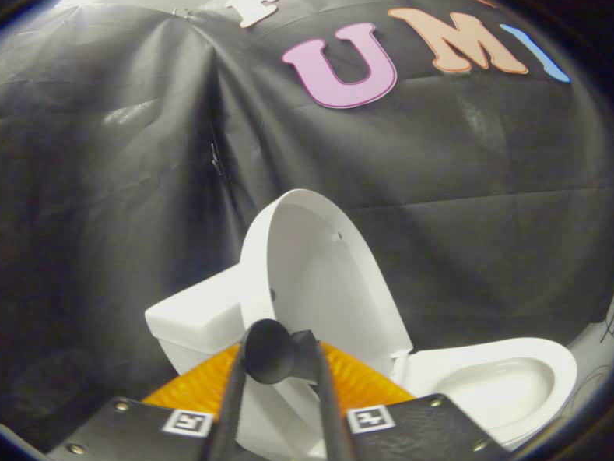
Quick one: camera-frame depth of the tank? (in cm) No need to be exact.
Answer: 18
